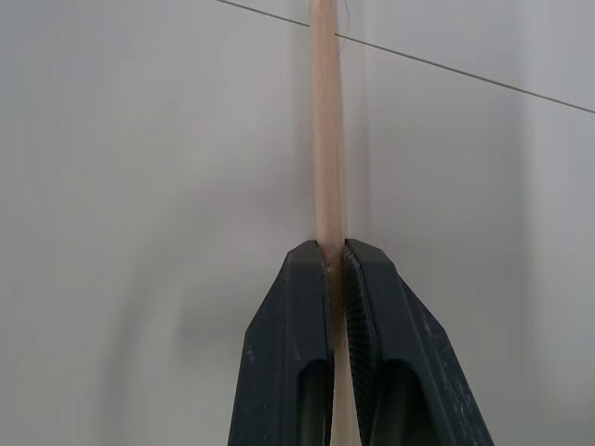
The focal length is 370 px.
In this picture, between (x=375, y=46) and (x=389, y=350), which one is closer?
(x=389, y=350)

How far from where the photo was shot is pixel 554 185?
115 mm

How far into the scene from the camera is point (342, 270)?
0.095 meters

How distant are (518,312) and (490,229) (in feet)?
0.082

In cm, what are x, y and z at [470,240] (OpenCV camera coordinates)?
(5.2, 0.5, 10.9)

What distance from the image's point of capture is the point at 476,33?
4.90 inches

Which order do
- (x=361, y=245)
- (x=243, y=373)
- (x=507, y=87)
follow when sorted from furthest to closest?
(x=507, y=87) → (x=361, y=245) → (x=243, y=373)

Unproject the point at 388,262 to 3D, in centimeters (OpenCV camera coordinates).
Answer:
(1.9, 0.8, 7.8)

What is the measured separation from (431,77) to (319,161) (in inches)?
1.96

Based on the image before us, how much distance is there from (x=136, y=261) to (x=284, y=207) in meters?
0.044

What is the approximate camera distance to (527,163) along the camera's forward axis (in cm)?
11.6

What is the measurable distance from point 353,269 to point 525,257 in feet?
0.208

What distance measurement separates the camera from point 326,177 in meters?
0.105

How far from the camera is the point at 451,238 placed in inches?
4.25

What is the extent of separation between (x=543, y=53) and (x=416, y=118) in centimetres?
5.5

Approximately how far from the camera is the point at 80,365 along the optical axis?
0.098 m

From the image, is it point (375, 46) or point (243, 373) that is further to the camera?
point (375, 46)

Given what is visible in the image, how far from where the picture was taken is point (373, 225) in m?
0.105

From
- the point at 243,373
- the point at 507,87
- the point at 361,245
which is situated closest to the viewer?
the point at 243,373

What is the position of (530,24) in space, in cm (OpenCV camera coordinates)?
(8.2, -7.0, 12.7)

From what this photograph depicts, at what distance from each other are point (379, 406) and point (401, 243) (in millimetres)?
51

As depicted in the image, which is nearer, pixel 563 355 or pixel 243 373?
pixel 243 373

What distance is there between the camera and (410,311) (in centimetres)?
6.8
